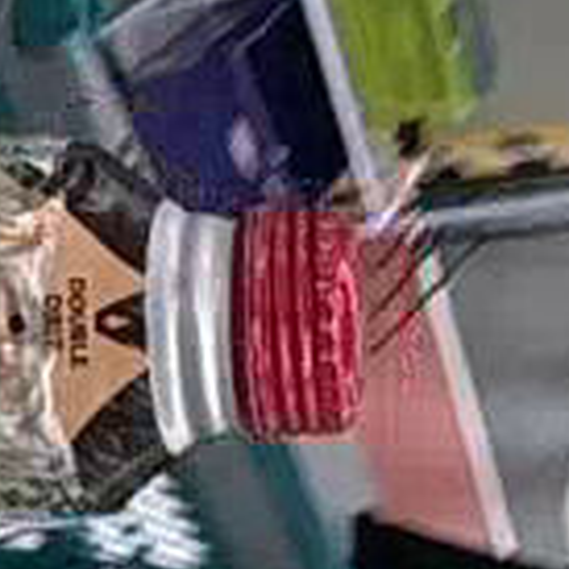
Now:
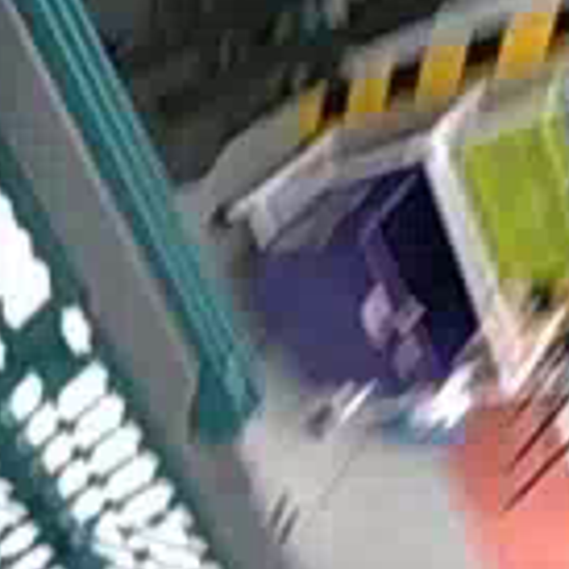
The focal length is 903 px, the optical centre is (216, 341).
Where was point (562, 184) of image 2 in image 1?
[435, 12]
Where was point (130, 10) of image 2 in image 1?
out of view
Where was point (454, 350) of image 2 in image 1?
[320, 191]
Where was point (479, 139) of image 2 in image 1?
out of view
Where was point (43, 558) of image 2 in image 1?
out of view
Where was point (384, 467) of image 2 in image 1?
hidden
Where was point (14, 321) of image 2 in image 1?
out of view
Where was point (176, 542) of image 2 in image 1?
hidden
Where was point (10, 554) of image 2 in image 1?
out of view
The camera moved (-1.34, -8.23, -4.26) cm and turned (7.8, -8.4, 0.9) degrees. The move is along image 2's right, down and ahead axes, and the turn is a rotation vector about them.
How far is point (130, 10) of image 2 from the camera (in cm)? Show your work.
Match in image 1: out of view, so can't triangulate
Depth ≈ 172.9 cm
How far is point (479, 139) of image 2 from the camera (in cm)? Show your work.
Match in image 1: out of view, so can't triangulate
Depth ≈ 167.0 cm
